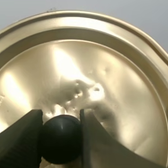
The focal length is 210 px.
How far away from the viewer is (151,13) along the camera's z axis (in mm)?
459

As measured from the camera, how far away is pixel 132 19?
0.45m

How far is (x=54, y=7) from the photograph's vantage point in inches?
15.86

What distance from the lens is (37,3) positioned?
396mm

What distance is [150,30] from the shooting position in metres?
0.47

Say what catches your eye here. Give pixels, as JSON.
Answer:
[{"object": "pot lid", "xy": [69, 67]}]
